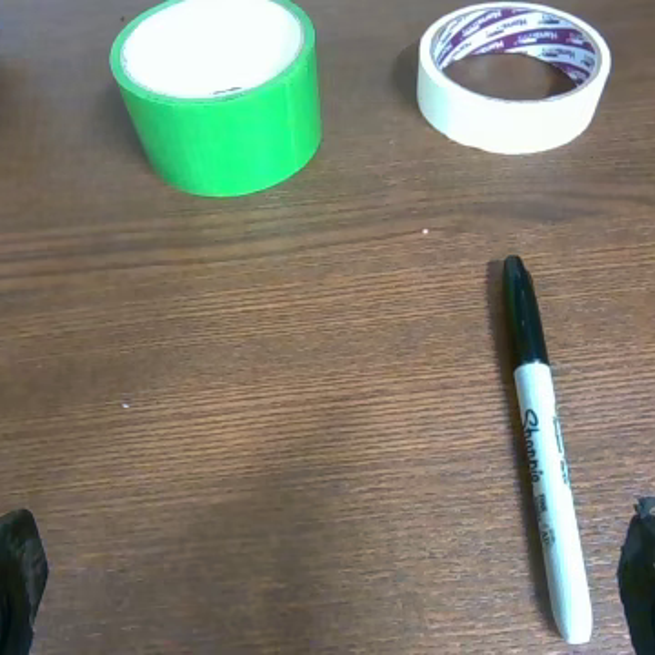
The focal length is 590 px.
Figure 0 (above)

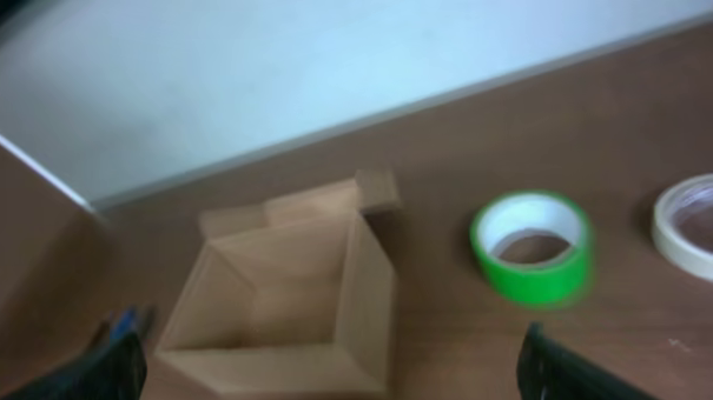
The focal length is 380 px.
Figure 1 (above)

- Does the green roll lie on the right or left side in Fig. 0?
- Left.
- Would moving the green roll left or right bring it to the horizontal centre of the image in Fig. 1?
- Left.
